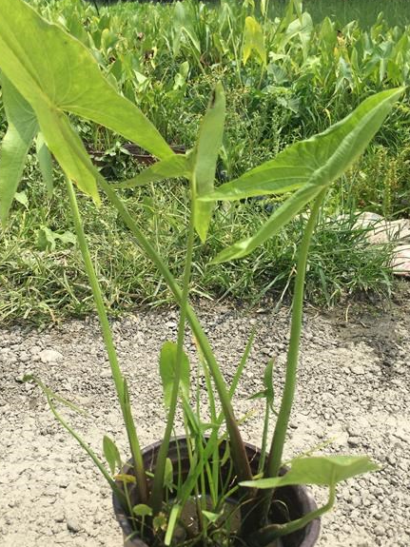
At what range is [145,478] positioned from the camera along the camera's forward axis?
1.15 meters

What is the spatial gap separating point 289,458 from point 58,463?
0.60 m

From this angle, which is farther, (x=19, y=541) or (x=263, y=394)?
(x=19, y=541)

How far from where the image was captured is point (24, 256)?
2499 millimetres

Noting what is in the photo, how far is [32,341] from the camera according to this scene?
2211 millimetres

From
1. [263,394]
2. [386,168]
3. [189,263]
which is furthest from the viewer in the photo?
[386,168]

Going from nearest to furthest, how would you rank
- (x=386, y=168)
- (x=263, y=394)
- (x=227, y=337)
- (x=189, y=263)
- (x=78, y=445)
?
(x=189, y=263), (x=263, y=394), (x=78, y=445), (x=227, y=337), (x=386, y=168)

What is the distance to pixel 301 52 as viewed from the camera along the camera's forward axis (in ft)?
12.5

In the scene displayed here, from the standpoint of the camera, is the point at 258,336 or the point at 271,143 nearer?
the point at 258,336

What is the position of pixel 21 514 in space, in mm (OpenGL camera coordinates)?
(-427, -560, -1585)

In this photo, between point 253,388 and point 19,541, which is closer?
point 19,541

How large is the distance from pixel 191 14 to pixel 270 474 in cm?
357

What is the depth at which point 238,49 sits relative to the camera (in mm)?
3792

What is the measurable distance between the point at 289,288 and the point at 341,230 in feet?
0.99

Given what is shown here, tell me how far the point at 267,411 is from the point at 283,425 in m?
0.08

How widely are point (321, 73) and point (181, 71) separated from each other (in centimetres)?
72

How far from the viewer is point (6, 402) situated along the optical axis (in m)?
1.96

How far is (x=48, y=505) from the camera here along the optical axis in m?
1.62

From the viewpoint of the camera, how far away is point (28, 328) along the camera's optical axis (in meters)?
2.27

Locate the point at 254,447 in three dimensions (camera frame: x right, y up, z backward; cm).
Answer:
(9, -32, -125)

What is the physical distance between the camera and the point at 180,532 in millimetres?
1195

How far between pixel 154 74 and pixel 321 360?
213 cm

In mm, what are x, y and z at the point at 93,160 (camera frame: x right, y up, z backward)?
(-495, 503, -3040)
